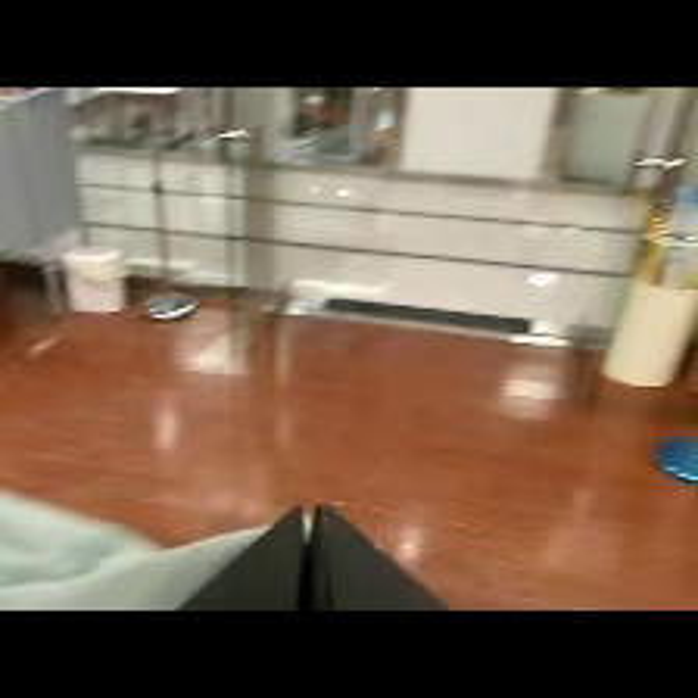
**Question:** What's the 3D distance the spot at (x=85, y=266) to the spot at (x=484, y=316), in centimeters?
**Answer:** 77.1

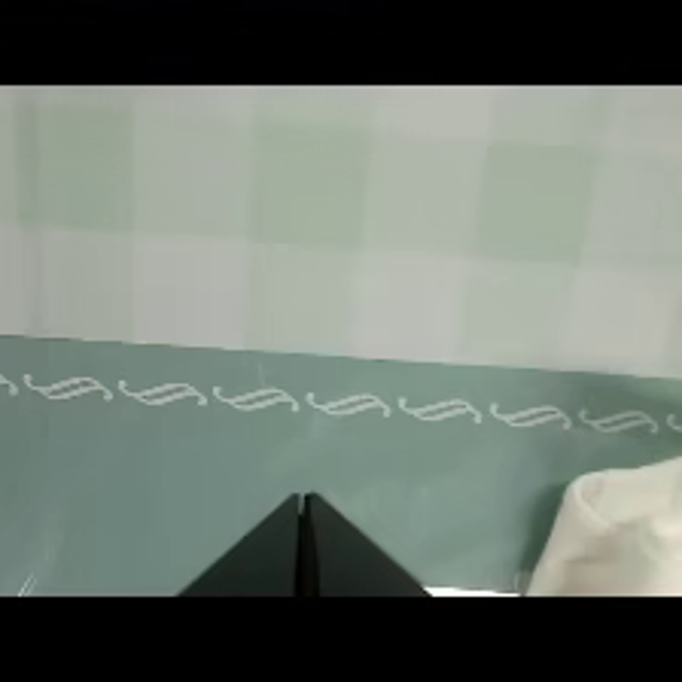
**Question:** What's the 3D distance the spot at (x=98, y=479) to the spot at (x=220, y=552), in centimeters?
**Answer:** 6.2

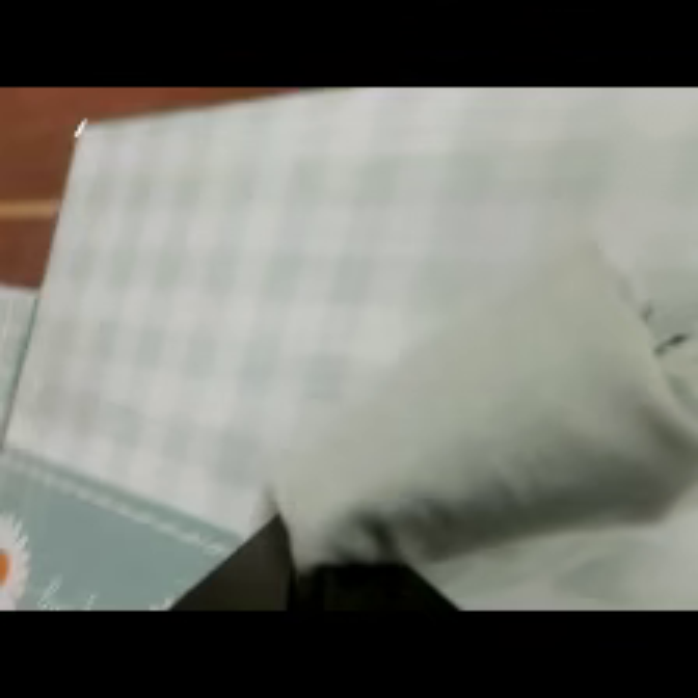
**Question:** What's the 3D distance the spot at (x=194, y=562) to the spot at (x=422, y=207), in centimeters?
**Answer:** 35.5

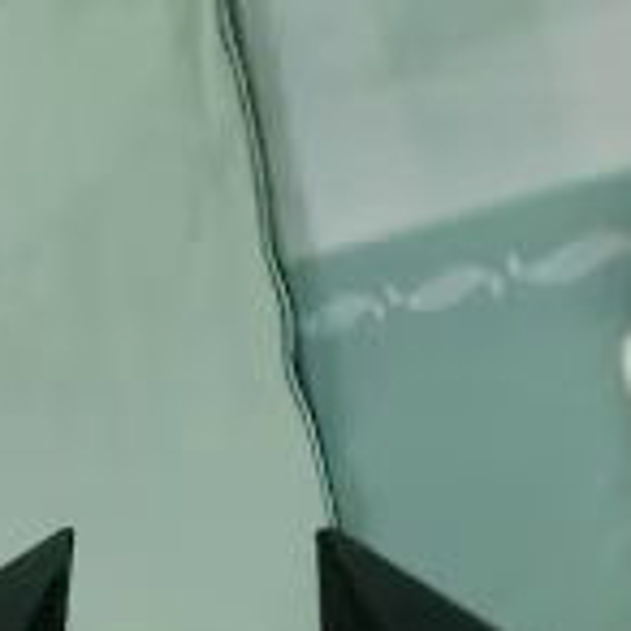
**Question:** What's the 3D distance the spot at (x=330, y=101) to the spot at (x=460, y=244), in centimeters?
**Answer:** 5.9

